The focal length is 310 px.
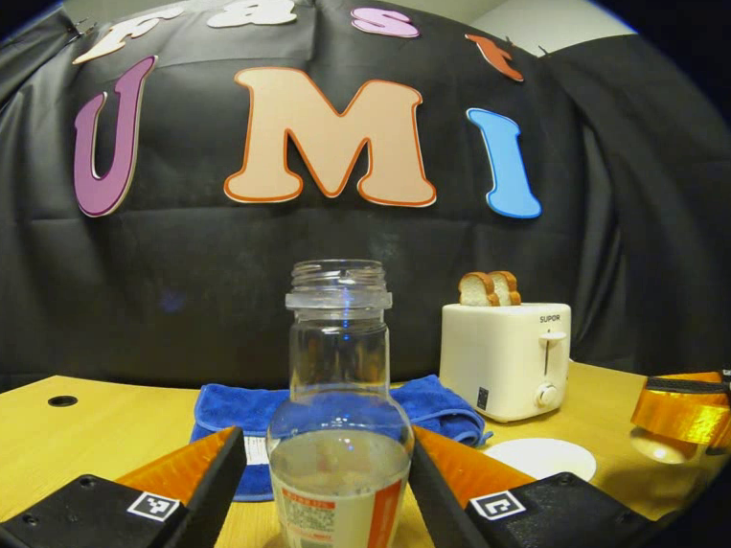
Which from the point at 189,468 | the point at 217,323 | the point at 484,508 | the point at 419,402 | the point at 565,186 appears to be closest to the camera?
the point at 484,508

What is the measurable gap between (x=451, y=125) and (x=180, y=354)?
72.8 cm

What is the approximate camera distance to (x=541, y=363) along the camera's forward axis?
1.091 feet

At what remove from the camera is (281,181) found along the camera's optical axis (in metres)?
0.453

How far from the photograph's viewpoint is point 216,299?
448 millimetres

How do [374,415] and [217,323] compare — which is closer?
[374,415]

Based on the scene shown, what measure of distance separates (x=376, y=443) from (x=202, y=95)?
62.8 cm

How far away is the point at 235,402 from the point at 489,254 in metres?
0.525

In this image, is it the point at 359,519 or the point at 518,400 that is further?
the point at 518,400

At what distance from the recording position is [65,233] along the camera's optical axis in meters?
0.359

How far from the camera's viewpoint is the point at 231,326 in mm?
457

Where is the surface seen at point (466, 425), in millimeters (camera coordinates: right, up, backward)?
(115, -180, -281)

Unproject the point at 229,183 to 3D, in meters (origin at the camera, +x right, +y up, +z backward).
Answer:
(-0.209, 0.168, -0.433)

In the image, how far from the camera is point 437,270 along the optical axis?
0.537m

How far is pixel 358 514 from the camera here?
3.38 inches

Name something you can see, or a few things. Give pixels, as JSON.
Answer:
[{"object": "clear water bottle", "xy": [339, 446]}]

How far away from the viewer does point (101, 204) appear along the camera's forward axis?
359 mm

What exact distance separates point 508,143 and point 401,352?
582mm
